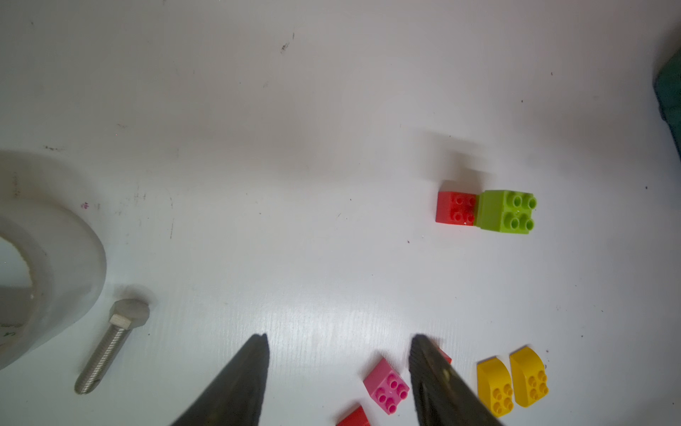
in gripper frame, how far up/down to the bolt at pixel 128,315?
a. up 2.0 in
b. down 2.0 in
b
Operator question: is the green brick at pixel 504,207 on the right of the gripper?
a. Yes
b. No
a
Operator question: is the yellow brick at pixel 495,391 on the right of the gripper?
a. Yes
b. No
a
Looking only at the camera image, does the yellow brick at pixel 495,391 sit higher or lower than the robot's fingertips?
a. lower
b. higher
a
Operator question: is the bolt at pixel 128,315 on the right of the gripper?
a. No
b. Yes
a
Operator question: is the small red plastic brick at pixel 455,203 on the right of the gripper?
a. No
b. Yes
b
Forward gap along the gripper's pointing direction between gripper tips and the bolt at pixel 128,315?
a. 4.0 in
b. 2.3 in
b
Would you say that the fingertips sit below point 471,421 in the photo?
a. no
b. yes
a
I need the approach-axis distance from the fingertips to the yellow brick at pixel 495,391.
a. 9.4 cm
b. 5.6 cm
a
